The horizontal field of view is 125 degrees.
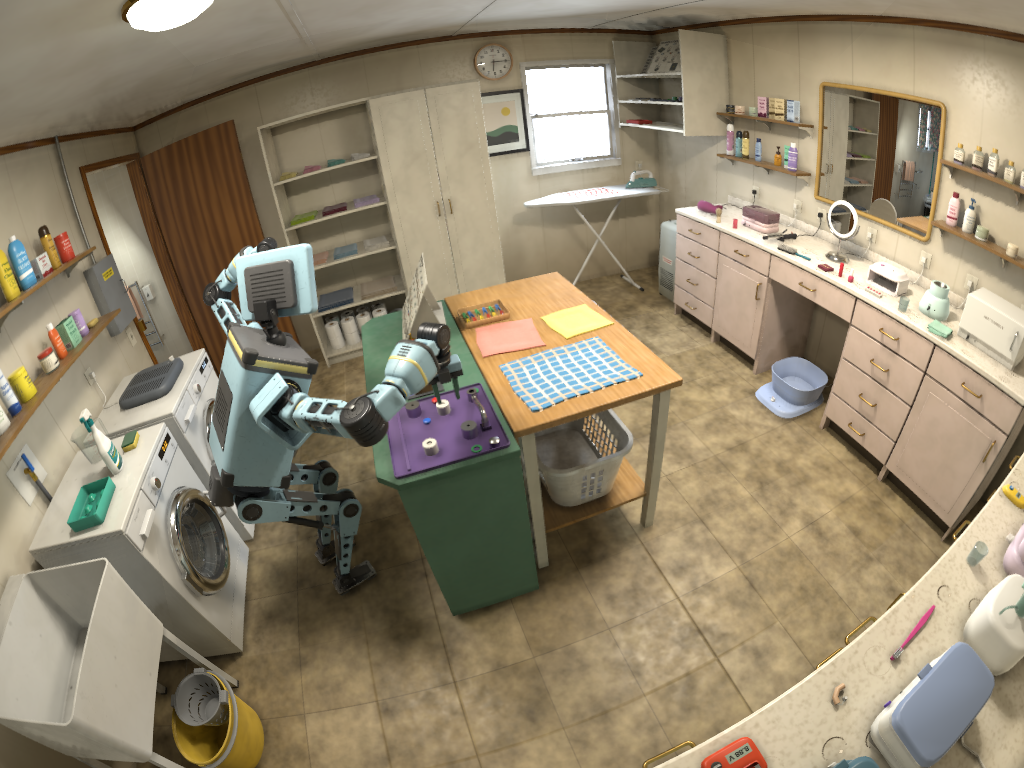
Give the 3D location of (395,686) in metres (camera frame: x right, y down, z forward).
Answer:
(-0.433, 1.124, 1.459)

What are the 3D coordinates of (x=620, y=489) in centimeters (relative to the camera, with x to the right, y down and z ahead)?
(45.1, 43.9, 188.4)

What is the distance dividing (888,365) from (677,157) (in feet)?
8.60

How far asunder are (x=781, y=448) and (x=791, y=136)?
1.94 meters

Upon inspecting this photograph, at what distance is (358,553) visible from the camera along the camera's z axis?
200.2 cm

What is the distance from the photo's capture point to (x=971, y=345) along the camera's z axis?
4.319 feet

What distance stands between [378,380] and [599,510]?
3.274 feet

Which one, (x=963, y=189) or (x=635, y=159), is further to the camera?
(x=635, y=159)

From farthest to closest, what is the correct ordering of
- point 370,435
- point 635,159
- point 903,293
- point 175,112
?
point 635,159
point 175,112
point 903,293
point 370,435

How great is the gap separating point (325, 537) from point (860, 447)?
275.8 cm

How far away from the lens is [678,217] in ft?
9.98

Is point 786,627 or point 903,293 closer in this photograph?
point 786,627

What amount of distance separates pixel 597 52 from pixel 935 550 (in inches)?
160.05

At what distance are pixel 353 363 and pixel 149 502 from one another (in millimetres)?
2249

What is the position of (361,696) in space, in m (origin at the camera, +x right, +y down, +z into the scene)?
(-0.562, 1.167, 1.423)

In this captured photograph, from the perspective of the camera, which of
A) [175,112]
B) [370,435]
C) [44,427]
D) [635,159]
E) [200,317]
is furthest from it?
[635,159]

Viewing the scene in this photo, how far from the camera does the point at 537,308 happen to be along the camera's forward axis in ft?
6.67

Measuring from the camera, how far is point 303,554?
2.01 m

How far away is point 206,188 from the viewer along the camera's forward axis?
2.66 metres

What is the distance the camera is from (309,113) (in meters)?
2.47

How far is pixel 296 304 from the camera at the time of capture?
1.37m

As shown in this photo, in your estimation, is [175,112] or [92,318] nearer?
[92,318]

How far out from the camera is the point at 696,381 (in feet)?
9.13
